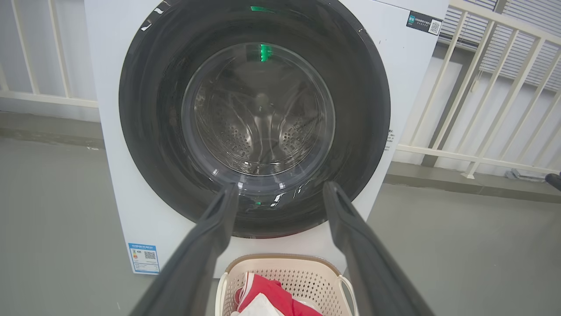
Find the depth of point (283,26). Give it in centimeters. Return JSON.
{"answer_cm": 33.5}
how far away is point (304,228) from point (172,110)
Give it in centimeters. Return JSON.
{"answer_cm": 37.5}
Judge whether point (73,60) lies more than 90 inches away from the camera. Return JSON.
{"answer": false}
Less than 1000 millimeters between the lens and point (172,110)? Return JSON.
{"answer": true}
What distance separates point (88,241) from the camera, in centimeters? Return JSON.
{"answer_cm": 67.7}
